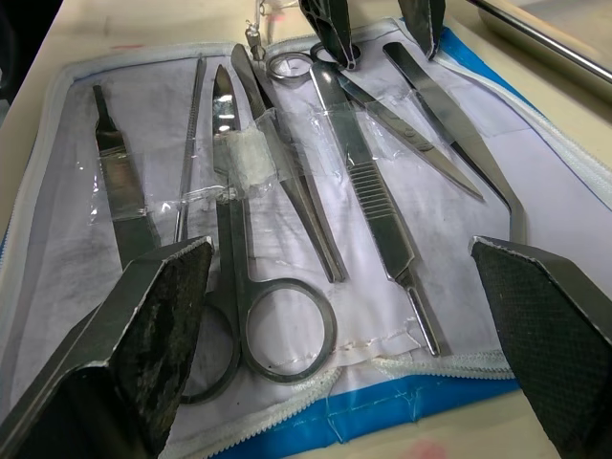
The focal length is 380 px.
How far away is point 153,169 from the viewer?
126mm

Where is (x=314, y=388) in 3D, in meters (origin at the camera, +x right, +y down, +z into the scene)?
(0.002, 0.037, 0.085)

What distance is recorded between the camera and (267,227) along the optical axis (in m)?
0.112

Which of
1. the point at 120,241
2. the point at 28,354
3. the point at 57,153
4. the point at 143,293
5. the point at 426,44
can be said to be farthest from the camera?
the point at 426,44

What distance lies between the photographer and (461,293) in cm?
9.7

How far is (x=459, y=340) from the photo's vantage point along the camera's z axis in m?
0.090

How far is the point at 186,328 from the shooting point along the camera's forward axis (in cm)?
7.6

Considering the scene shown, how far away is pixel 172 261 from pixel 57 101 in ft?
0.407

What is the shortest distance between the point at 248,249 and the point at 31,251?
0.199ft

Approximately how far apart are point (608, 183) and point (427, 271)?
0.214 ft

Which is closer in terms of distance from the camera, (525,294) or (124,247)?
(525,294)

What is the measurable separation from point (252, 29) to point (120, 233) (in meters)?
0.130

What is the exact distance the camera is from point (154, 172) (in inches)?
4.94

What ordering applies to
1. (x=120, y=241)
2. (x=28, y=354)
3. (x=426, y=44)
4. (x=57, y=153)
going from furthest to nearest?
(x=426, y=44)
(x=57, y=153)
(x=120, y=241)
(x=28, y=354)

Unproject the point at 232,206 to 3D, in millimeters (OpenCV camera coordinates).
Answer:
(-22, -7, 115)

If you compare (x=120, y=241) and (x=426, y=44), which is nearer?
(x=120, y=241)

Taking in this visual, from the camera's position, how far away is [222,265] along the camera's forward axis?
0.104m

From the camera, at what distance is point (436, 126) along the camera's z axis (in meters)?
0.135

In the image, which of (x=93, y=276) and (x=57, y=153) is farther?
(x=57, y=153)

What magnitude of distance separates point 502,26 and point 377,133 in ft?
0.306

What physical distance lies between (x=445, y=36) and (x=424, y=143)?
8.5 cm

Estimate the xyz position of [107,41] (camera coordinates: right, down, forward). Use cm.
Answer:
(-10.7, -10.1, 20.0)

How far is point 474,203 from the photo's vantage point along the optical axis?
0.371ft
